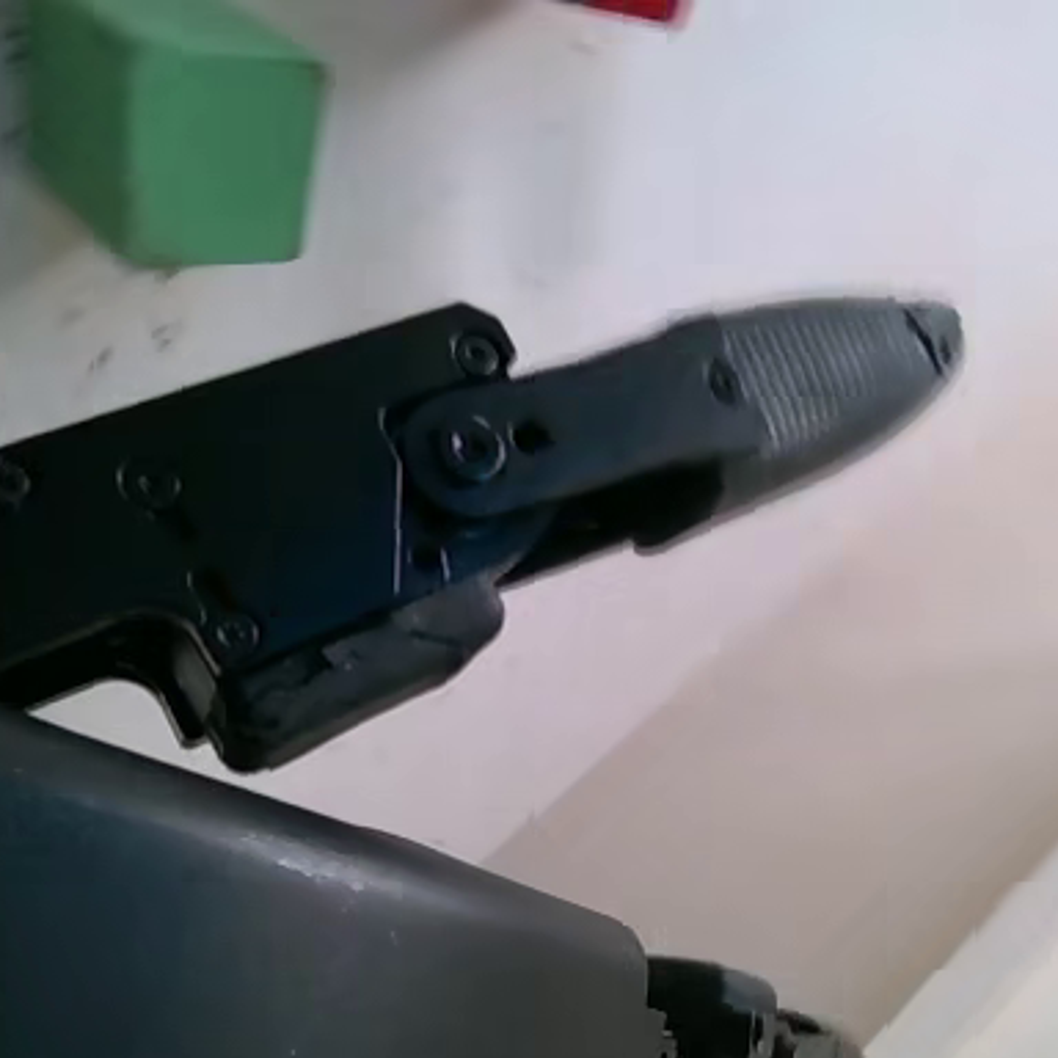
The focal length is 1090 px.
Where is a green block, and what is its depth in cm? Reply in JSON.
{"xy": [169, 108], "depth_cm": 22.5}
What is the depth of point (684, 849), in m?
0.851
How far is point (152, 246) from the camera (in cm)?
24.2
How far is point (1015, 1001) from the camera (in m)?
0.832
